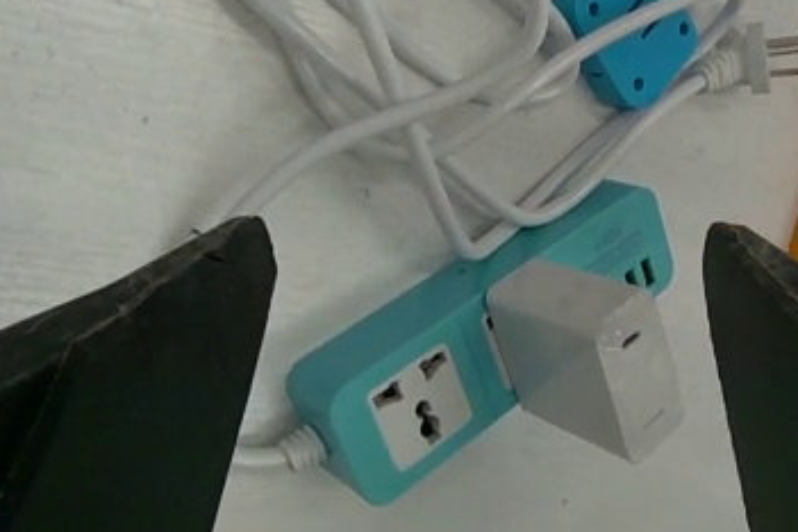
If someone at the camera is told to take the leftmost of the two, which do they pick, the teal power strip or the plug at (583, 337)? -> the teal power strip
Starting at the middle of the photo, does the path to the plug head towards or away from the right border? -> towards
